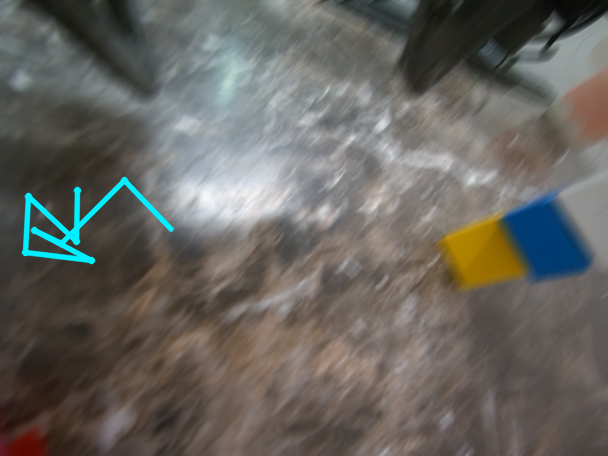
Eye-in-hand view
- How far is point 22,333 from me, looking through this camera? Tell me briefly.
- Around 62 mm.
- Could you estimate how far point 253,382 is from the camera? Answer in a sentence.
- Point 253,382 sits about 88 mm away.
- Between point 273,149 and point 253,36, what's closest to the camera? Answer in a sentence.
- Pretty sure it's point 273,149.
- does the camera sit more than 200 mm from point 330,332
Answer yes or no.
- No
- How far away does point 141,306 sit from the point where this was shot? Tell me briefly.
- Depth: 79 mm.
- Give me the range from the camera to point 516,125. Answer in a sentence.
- That's 383 mm.
